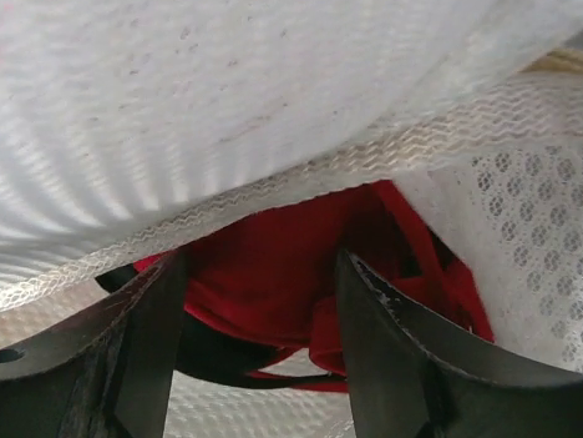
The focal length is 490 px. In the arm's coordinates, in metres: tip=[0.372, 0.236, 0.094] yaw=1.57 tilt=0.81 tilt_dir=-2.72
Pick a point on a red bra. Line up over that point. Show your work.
Red bra: at (285, 253)
Spot straight below the gripper: (266, 257)
Gap right in the picture ≈ 0.005 m
Gap up in the picture ≈ 0.001 m
Picture right, in the arm's axes = (cos(yaw), sin(yaw)) = (cos(1.57), sin(1.57)) = (0.001, 1.000)
Picture up, in the arm's axes = (-sin(yaw), cos(yaw)) = (-1.000, 0.001)
Move = gap right · picture right + gap up · picture up = 0.005 · (0.001, 1.000) + 0.001 · (-1.000, 0.001) = (-0.001, 0.005) m
Goal = tip + move = (0.372, 0.236) + (-0.001, 0.005) = (0.371, 0.241) m
Distance to move = √((-0.001)² + 0.005²) = 0.005 m
Lined up already (within 0.02 m)? 0.005 < 0.02, so yes
